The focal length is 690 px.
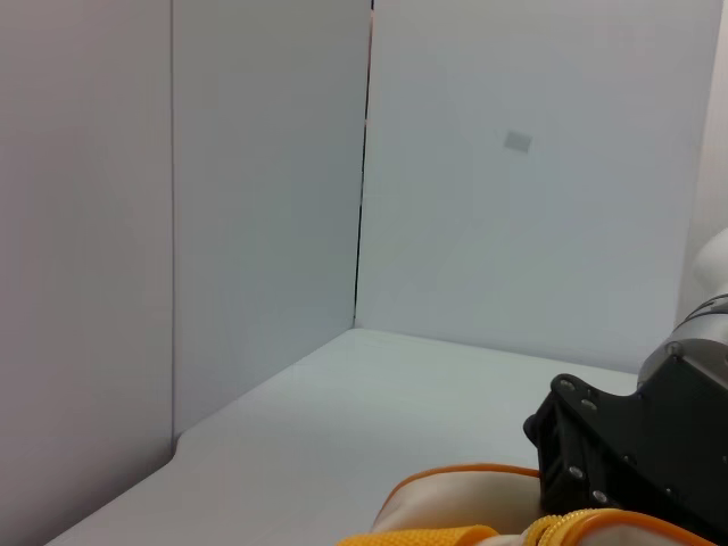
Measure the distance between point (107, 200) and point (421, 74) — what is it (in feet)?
1.73

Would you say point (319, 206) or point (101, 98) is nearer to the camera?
point (101, 98)

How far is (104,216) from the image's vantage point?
1.614 ft

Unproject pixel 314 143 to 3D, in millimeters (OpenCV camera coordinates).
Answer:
(-48, -153, 802)

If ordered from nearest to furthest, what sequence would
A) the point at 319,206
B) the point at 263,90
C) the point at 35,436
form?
the point at 35,436
the point at 263,90
the point at 319,206

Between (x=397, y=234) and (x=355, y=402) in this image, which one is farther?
(x=397, y=234)

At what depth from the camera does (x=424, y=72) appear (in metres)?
0.90

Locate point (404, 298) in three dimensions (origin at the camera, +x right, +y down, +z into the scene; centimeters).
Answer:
(6.7, 3.1, 96.2)

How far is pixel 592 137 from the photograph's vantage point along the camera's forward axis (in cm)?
83.6

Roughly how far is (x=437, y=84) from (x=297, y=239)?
290 millimetres

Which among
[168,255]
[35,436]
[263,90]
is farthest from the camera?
[263,90]

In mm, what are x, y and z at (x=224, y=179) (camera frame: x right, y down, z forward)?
(-120, -88, 631)

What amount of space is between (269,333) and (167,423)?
0.592 feet

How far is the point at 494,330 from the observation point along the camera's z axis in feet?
3.02

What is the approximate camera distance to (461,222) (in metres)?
0.92

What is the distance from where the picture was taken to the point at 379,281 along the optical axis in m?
0.97

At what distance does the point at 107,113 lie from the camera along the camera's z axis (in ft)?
1.59

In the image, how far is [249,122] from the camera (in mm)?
660

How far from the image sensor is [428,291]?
948mm

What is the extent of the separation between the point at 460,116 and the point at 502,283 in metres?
0.22

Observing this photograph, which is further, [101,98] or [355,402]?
[355,402]

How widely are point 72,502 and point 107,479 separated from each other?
3.7 centimetres

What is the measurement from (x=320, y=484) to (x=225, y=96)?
0.34m
